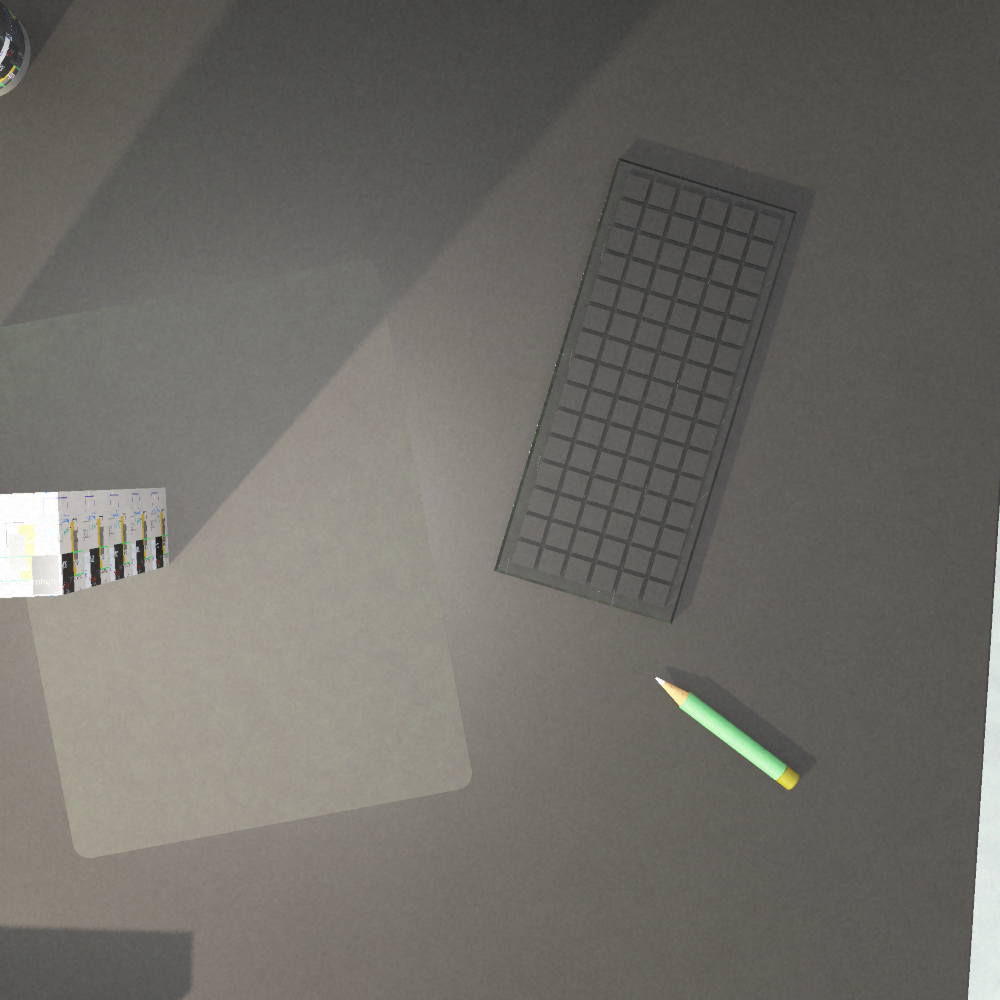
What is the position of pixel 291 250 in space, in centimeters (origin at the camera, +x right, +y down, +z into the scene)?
(-14.7, -17.6, 126.9)

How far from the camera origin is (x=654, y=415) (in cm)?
125.4

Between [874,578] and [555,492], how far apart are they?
0.234 meters

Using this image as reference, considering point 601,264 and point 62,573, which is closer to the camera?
point 62,573

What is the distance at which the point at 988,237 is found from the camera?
4.164 ft

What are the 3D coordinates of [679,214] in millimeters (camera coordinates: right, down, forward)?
(125, -199, 1255)

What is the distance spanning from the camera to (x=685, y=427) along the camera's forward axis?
1254mm

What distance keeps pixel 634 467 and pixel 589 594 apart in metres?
0.094

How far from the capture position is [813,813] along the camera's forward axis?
4.182ft

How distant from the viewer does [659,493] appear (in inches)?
49.51

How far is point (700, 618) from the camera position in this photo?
1273 millimetres

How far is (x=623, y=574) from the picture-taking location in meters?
1.255

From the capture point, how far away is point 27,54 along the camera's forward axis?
1.260 meters

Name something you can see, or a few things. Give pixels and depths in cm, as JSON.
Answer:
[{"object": "marker", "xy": [732, 736], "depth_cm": 126.1}]

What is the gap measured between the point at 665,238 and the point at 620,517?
197mm

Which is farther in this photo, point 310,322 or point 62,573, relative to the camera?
point 310,322

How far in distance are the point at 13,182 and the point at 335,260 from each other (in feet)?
0.765
